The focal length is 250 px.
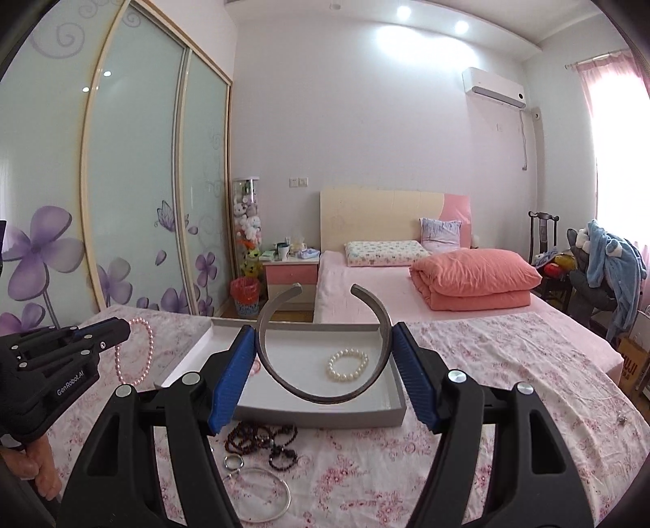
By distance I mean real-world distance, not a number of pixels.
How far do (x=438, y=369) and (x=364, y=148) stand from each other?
7.707 ft

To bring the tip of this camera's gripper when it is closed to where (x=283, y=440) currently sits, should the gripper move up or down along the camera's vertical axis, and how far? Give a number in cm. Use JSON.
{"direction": "down", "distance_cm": 16.4}

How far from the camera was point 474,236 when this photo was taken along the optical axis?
7.224 ft

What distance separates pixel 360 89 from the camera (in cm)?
196.7

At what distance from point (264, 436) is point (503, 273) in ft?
4.26

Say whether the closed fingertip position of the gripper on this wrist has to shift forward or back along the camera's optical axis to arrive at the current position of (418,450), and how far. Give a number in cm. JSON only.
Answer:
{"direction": "forward", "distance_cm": 7.5}

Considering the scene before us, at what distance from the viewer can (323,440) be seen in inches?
9.08

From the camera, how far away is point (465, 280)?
3.542 feet

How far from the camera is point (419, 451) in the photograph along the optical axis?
0.20 metres

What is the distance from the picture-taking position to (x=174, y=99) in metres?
1.20

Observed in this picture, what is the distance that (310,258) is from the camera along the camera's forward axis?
6.834 feet

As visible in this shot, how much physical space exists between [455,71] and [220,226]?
2.94 meters

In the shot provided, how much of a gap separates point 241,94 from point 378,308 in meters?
2.67

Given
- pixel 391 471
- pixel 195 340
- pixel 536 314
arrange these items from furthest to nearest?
pixel 536 314
pixel 195 340
pixel 391 471

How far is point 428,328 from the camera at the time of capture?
0.46m

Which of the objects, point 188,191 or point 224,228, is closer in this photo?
point 188,191

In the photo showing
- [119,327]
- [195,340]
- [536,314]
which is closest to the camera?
[119,327]

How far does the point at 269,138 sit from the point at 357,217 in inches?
44.37

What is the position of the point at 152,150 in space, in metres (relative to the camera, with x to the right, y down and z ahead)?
(-1.010, -0.664, 1.111)

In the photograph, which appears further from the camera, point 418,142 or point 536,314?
point 418,142

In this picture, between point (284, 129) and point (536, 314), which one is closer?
point (536, 314)

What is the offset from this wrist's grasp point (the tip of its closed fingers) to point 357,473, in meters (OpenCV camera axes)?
(0.032, 0.175, 0.055)

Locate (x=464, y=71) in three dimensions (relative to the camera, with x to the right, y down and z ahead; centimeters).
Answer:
(149.8, -206.4, 176.9)

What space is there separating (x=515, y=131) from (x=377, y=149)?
1.79 meters

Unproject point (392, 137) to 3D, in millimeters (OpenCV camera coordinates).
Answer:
(635, -1184, 2085)

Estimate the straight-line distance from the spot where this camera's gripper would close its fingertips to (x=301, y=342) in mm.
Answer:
319

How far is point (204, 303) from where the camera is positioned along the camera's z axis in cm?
178.1
